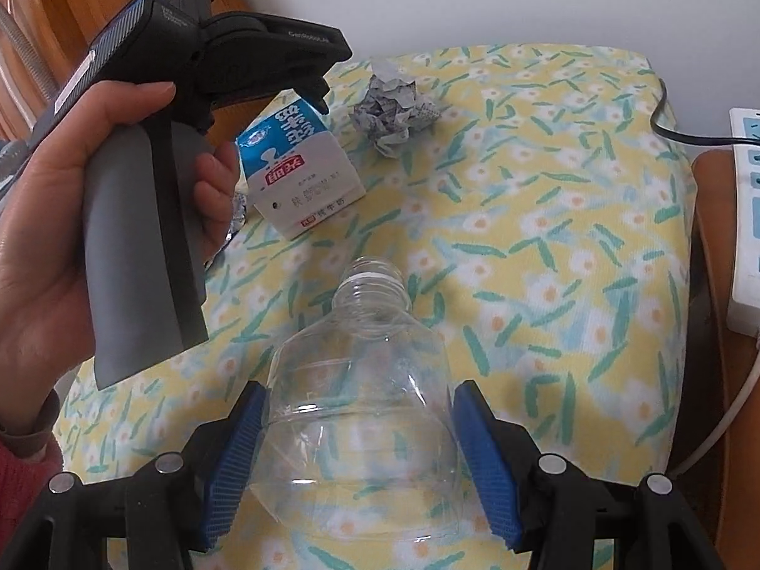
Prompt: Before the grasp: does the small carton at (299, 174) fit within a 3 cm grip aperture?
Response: no

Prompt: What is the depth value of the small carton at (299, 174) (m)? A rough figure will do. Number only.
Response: 0.22

